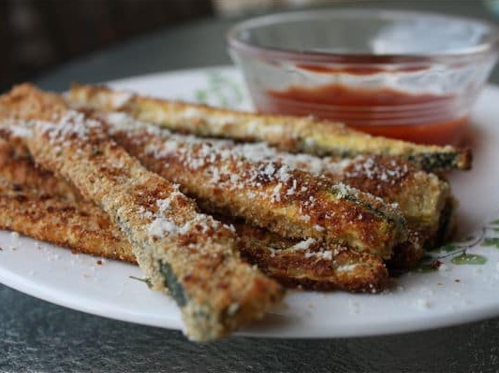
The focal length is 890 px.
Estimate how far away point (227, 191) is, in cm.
23.4
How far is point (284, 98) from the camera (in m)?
0.312
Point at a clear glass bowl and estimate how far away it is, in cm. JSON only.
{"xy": [371, 68], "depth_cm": 28.8}
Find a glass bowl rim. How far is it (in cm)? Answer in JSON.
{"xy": [330, 56], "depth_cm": 28.9}
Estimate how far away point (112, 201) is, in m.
0.229
